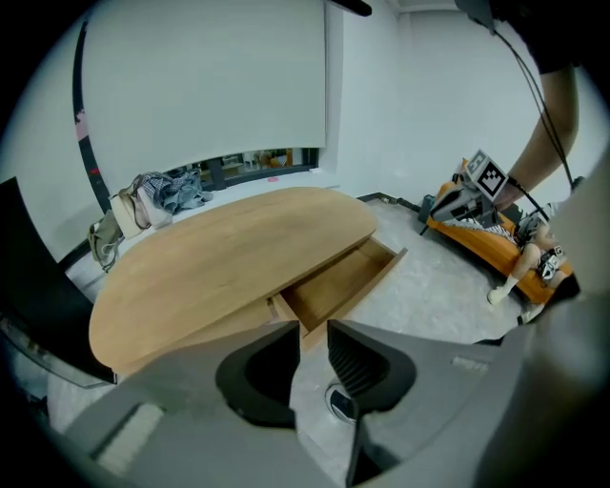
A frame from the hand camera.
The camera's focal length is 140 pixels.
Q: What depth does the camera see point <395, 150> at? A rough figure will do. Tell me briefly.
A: Point <395, 150> is at a depth of 1.45 m.
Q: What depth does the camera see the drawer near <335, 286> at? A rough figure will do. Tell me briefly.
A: The drawer near <335, 286> is at a depth of 0.37 m.
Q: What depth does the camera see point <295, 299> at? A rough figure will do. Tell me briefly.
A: Point <295, 299> is at a depth of 0.34 m.
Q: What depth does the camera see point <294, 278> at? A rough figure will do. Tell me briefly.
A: Point <294, 278> is at a depth of 0.26 m.
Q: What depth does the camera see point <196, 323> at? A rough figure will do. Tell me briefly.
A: Point <196, 323> is at a depth of 0.18 m.
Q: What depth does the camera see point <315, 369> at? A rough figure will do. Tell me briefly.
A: Point <315, 369> is at a depth of 0.46 m.
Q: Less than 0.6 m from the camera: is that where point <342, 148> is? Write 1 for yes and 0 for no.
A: 0
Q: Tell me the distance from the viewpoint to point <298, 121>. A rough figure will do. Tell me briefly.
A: The camera sees point <298, 121> at a depth of 0.89 m.
